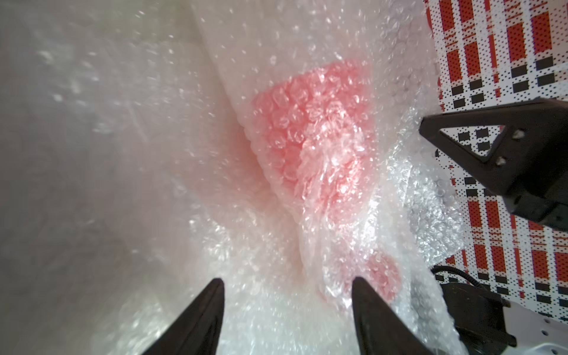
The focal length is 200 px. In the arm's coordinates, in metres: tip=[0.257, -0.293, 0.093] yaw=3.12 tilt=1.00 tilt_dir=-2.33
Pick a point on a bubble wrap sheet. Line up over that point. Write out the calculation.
Bubble wrap sheet: at (144, 206)
Going straight down, the gripper lands at: (219, 266)
Offset right in the picture ≈ -0.048 m
Offset up in the picture ≈ 0.038 m
Picture right, in the arm's axes = (cos(yaw), sin(yaw)) = (cos(3.12), sin(3.12)) = (-1.000, 0.022)
Picture up, in the arm's axes = (-sin(yaw), cos(yaw)) = (-0.022, -1.000)
Move = offset right × picture right + offset up × picture up = -0.048 × (-1.000, 0.022) + 0.038 × (-0.022, -1.000) = (0.047, -0.039) m
Goal = tip + move = (0.257, -0.293) + (0.047, -0.039) = (0.304, -0.332) m
Distance to move = √(0.047² + (-0.039)²) = 0.061 m
Already lined up (within 0.02 m)? 0.061 ≥ 0.02, so no
